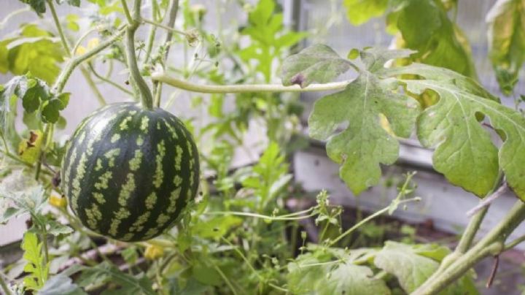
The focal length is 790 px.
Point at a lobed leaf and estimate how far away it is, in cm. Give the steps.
Location: (364, 122)
Opposite edges: (346, 183), (386, 52)
Apparent size = sqrt((386 - 346)^2 + (183 - 52)^2) = 137 px
True size: about 14.6 cm
Distance from the camera = focal length * true size / apparent size = 790 * 14.6 / 137 = 84.2 cm
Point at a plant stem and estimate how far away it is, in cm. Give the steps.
Location: (243, 87)
Opposite edges: (152, 77), (344, 87)
Apparent size = sqrt((344 - 152)^2 + (87 - 77)^2) = 192 px
True size: about 23.5 cm
Distance from the camera = focal length * true size / apparent size = 790 * 23.5 / 192 = 96.7 cm
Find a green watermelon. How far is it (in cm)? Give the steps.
Location: (130, 171)
Opposite edges: (80, 220), (181, 122)
Apparent size = sqrt((181 - 80)^2 + (220 - 122)^2) = 141 px
True size: about 15.8 cm
Distance from the camera = focal length * true size / apparent size = 790 * 15.8 / 141 = 88.5 cm
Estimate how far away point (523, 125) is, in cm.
86.5
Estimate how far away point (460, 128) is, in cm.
84.0
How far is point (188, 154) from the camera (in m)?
0.922
